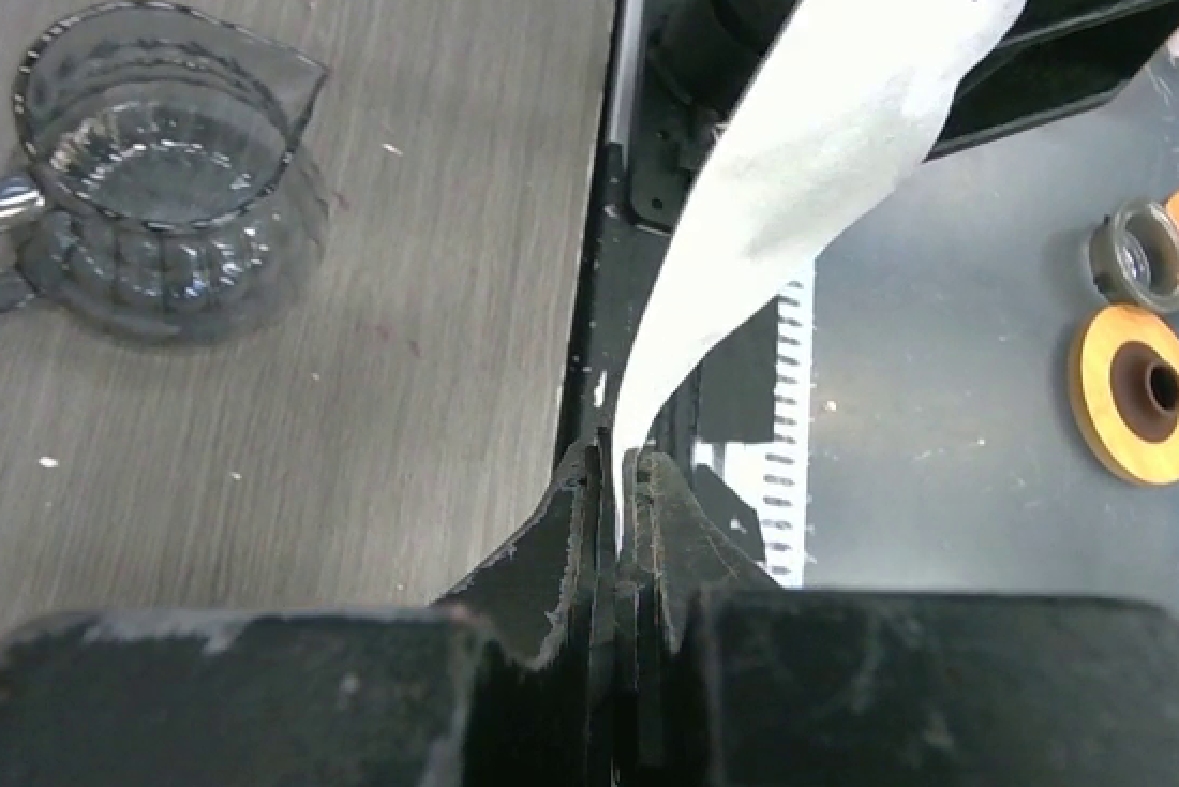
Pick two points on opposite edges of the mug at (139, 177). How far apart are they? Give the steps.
Real size ≈ 11.5 cm
Edges: (139, 1), (139, 339)
Size in pixels = 339 - 1 = 338 px
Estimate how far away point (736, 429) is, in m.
0.424
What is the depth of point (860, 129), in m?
0.107
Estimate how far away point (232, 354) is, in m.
0.334
